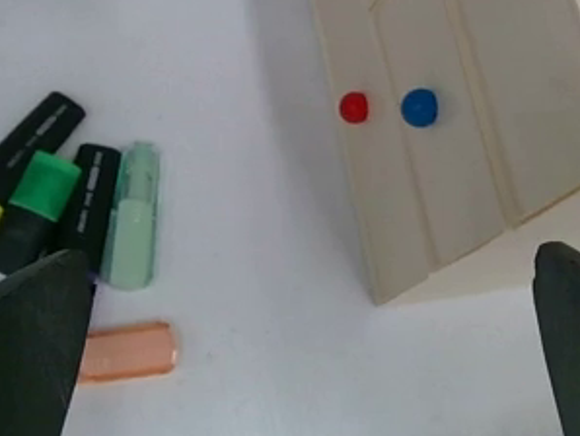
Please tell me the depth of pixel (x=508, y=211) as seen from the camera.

Pixel (x=508, y=211) sits about 30.7 cm away.

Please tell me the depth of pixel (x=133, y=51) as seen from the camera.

Pixel (x=133, y=51) sits about 47.0 cm away.

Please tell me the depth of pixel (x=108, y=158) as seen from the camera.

Pixel (x=108, y=158) sits about 43.4 cm away.

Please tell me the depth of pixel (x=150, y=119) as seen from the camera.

Pixel (x=150, y=119) sits about 45.9 cm away.

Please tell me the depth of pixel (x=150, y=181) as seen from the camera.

Pixel (x=150, y=181) sits about 43.7 cm away.

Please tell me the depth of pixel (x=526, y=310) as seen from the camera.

Pixel (x=526, y=310) sits about 47.9 cm away.

